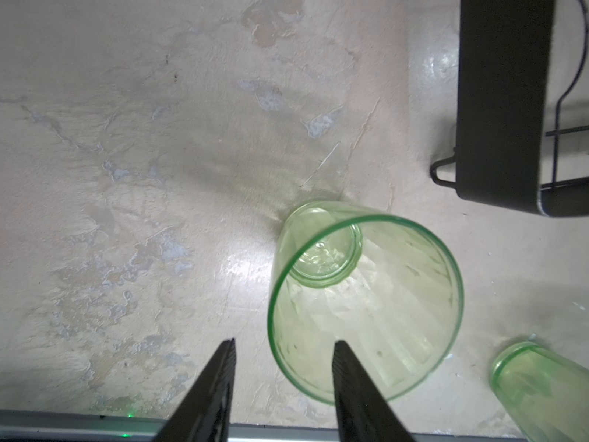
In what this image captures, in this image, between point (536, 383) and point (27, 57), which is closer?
point (27, 57)

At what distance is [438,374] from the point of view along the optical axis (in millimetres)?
235

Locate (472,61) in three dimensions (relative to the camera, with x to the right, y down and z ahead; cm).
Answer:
(9.7, -8.2, 13.6)

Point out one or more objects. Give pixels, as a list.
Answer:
- faceted green tumbler (365,307)

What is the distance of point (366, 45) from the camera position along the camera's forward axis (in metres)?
0.164

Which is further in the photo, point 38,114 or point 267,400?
point 267,400

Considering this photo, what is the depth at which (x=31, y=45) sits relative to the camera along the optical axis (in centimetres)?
14.0

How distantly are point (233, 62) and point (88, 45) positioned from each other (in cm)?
8.7

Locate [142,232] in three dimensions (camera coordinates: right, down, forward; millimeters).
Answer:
(-109, 8, 173)

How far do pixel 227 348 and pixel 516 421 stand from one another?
0.284 m

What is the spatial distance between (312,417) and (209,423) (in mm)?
203

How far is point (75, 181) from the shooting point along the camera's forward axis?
0.524 ft

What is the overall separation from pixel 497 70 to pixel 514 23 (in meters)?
0.017

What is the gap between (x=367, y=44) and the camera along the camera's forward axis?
6.45 inches

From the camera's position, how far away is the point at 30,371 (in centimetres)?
18.6

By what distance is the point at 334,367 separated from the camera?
0.094 metres

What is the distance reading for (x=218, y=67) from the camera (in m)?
0.156

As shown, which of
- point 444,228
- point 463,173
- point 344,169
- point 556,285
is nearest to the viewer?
point 463,173
